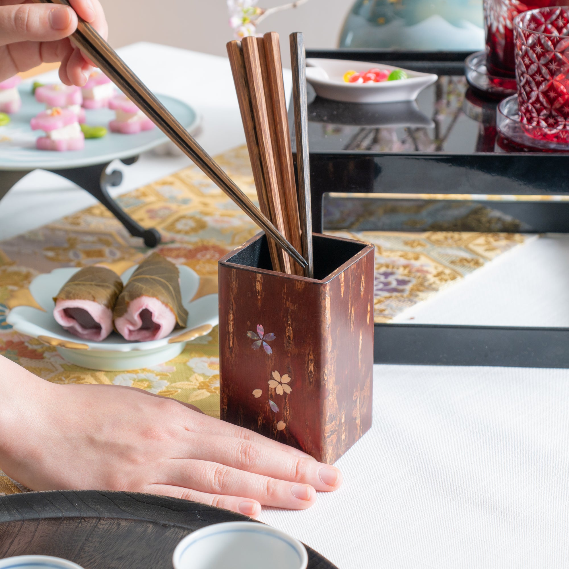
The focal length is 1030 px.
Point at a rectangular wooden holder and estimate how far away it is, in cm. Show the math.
Pixel: (298, 346)
Edges: (263, 233), (305, 451)
Size in pixels = √((305 − 263)² + (451 − 233)²) = 222 px
Actual size ≈ 12.0 cm
Distance = focal length × actual size ÷ size in pixels = 1030 × 12.0 ÷ 222 = 55.7 cm
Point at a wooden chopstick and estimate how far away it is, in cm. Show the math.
Pixel: (302, 144)
Edges: (297, 32), (310, 277)
Size in pixels = √((310 − 297)² + (277 − 32)²) = 245 px
Actual size ≈ 12.8 cm
Distance = focal length × actual size ÷ size in pixels = 1030 × 12.8 ÷ 245 = 53.8 cm
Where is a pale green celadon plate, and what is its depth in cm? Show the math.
Pixel: (113, 343)
Edges: (6, 321), (216, 324)
Size in pixels = √((216 − 6)² + (324 − 321)²) = 210 px
Actual size ≈ 13.4 cm
Distance = focal length × actual size ÷ size in pixels = 1030 × 13.4 ÷ 210 = 65.7 cm
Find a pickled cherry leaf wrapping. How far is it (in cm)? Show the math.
Pixel: (154, 287)
Edges: (125, 284), (179, 290)
Size in pixels = √((179 − 125)² + (290 − 284)²) = 54 px
Actual size ≈ 3.4 cm
Distance = focal length × actual size ÷ size in pixels = 1030 × 3.4 ÷ 54 = 64.9 cm
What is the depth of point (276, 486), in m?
0.542
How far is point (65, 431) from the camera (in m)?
0.560
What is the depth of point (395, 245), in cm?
84.4
